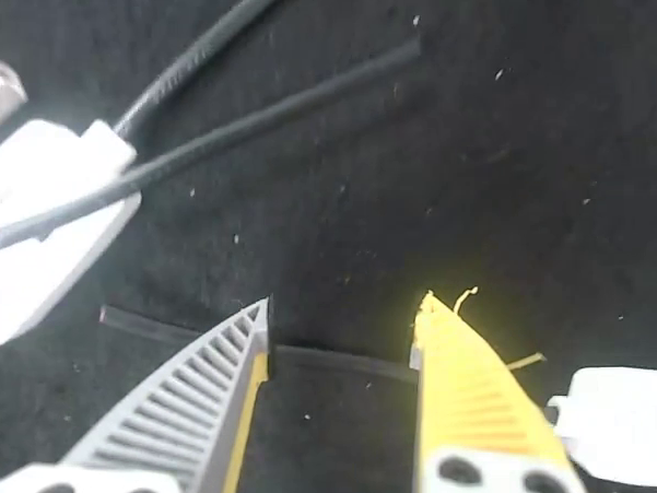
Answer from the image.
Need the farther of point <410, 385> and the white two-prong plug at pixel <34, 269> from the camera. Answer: Point <410, 385>, by depth.
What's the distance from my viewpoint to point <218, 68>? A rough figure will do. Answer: I'd say 5 inches.
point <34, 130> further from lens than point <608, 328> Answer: No
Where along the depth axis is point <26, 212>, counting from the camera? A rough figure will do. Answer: Approximately 4 inches.
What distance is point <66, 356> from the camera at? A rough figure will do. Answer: It's 5 inches away.
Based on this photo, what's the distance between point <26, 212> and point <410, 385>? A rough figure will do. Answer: The distance is about 4 inches.
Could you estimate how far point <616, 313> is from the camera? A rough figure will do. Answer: That's 6 inches.
